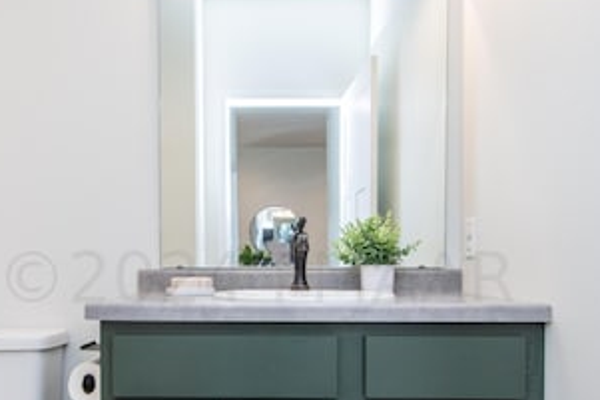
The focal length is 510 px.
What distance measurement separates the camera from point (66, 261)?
165 centimetres

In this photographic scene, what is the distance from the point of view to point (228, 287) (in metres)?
1.68

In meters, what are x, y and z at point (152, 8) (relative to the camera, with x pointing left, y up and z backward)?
(0.51, 0.62, -1.80)

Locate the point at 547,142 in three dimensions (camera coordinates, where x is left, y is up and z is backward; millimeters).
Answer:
(-551, 116, -1242)

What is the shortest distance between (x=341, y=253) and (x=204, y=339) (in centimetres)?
69

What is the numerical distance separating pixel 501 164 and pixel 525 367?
581mm

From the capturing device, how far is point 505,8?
1526mm

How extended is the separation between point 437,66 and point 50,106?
4.25ft

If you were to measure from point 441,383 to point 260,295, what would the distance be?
1.85 feet

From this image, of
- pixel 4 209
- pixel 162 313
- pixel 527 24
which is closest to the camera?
pixel 162 313

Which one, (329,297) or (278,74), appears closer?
(329,297)

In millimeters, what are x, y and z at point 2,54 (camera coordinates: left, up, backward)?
(1001, 473, -1726)

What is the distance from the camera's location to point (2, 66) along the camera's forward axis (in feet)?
5.64

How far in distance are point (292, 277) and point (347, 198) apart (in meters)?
0.33

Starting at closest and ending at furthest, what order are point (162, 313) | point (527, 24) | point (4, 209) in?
point (162, 313), point (527, 24), point (4, 209)

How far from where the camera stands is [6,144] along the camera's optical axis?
1.69 meters

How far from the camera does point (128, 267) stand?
1.67 meters

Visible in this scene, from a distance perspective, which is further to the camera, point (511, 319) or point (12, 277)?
point (12, 277)

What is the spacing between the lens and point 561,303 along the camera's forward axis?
3.74 ft

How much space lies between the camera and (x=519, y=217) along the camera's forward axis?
54.2 inches

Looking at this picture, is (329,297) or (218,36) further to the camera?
(218,36)

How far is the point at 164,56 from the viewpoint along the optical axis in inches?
69.7

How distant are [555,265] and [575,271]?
8cm
